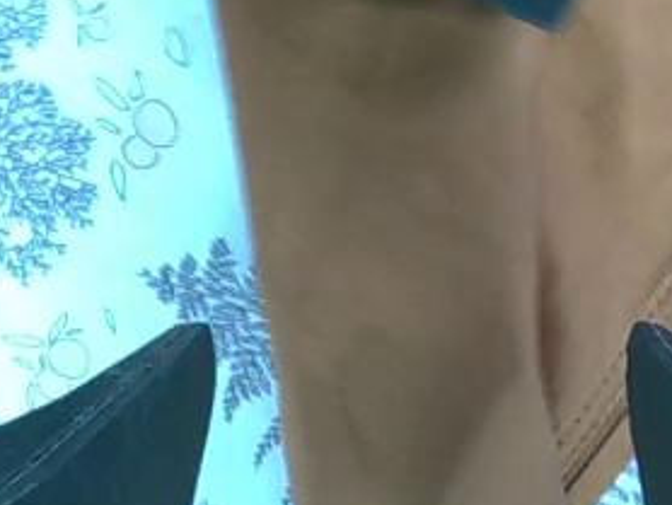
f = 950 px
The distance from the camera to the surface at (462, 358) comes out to 19 centimetres.
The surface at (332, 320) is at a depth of 19 centimetres.
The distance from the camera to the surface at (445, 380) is 19 centimetres.
